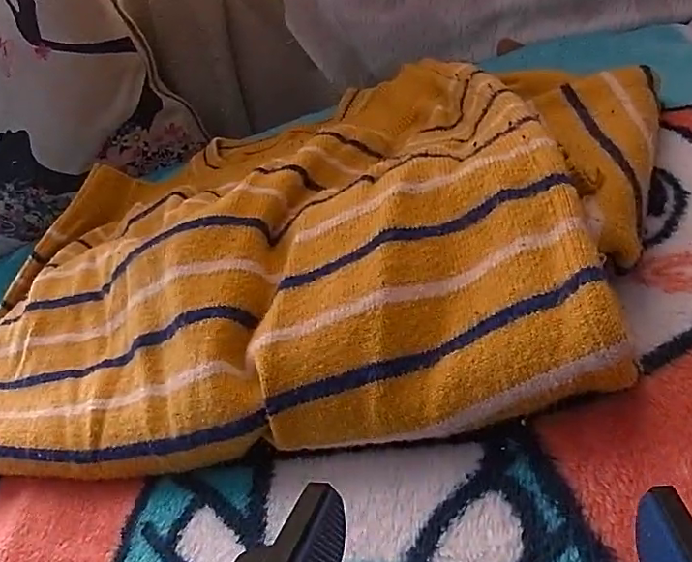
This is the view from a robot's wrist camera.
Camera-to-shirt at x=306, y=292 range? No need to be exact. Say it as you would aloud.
seven inches
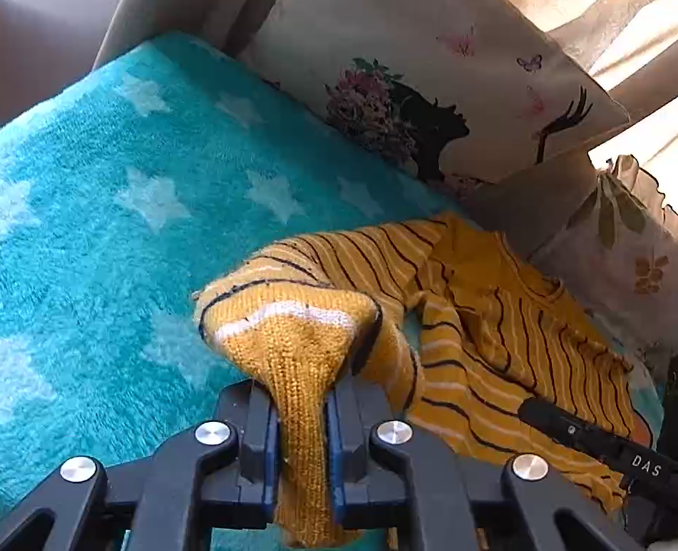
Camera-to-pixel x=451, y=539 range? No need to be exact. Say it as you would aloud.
two inches
